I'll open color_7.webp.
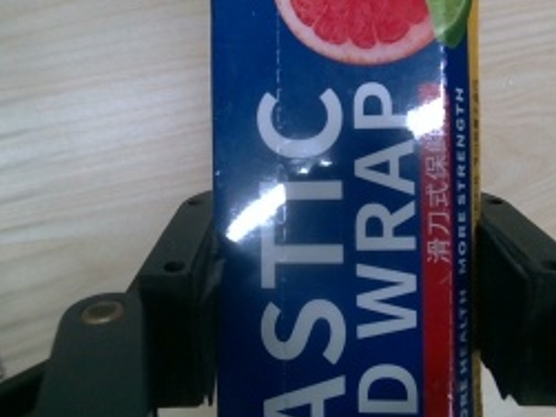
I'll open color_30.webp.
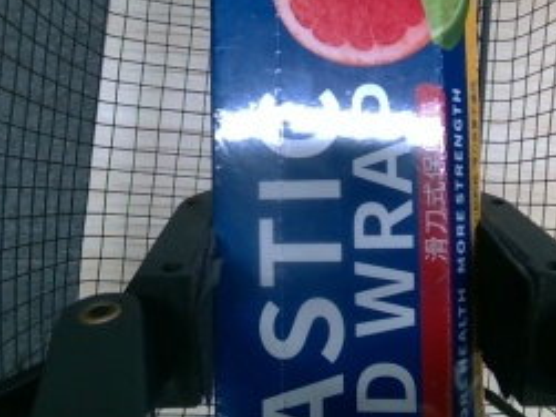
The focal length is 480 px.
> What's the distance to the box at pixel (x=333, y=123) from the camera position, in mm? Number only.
83
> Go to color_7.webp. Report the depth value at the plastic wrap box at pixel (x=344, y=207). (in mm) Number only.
83
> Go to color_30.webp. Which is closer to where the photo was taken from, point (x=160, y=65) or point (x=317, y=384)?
point (x=317, y=384)
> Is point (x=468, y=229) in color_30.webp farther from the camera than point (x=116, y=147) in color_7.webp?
no
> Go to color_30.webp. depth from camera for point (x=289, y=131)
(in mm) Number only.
84
